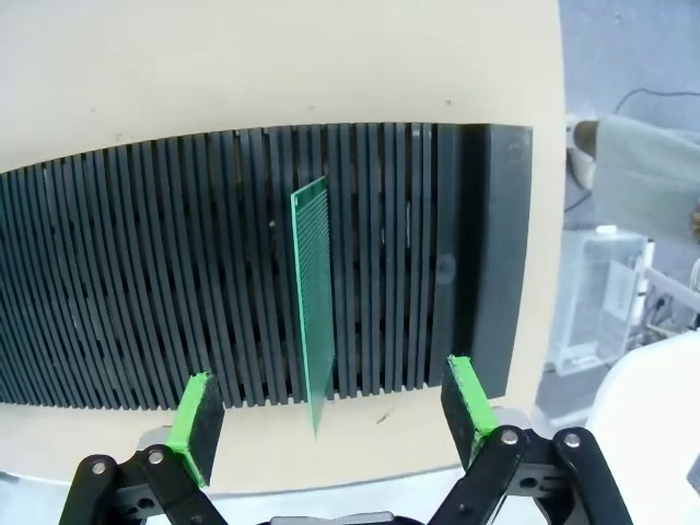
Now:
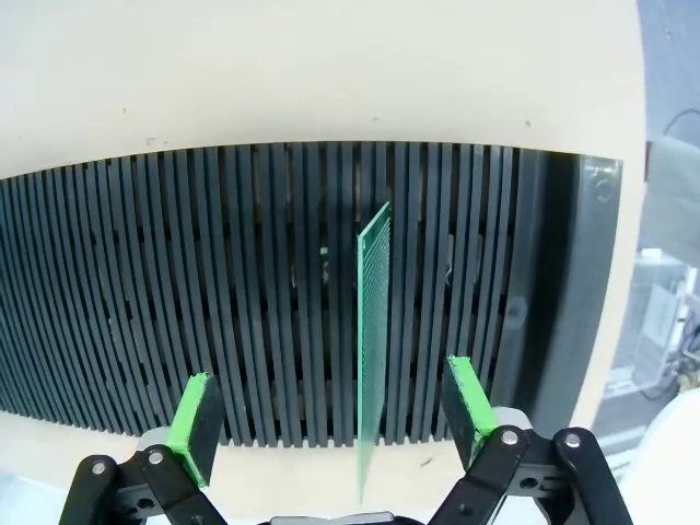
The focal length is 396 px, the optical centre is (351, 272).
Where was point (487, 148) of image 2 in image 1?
[408, 125]
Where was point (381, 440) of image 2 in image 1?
[335, 395]
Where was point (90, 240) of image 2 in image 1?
[68, 226]
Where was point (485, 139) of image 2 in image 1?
[408, 118]
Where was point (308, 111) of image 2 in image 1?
[254, 103]
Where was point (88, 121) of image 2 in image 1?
[62, 123]
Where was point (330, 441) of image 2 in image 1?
[290, 398]
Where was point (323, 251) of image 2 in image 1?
[271, 223]
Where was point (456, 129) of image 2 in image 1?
[384, 110]
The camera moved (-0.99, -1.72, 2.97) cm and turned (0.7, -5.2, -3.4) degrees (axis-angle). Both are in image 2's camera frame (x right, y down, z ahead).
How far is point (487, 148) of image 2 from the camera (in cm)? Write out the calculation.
Same point in image 1: (408, 125)
Lens distortion: too large to triangulate
Depth by eye ≈ 17.9 cm
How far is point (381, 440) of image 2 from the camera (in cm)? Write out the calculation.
Same point in image 1: (335, 395)
Lens distortion: too large to triangulate
Depth by eye ≈ 23.3 cm
